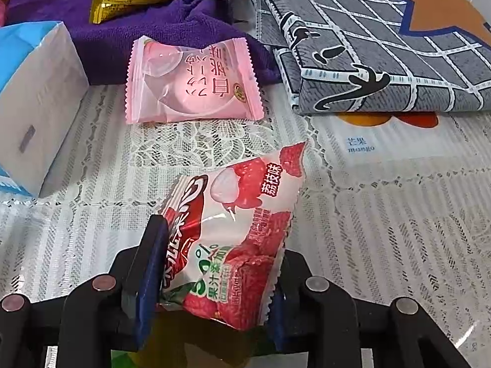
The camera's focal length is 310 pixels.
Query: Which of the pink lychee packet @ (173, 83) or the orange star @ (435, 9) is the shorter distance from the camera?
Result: pink lychee packet
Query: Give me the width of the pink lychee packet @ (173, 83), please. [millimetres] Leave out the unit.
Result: 39
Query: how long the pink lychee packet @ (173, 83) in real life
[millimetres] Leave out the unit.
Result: 69
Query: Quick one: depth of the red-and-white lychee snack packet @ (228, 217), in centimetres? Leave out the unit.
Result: 8.7
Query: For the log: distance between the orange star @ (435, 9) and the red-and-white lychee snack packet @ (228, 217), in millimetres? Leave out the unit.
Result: 297
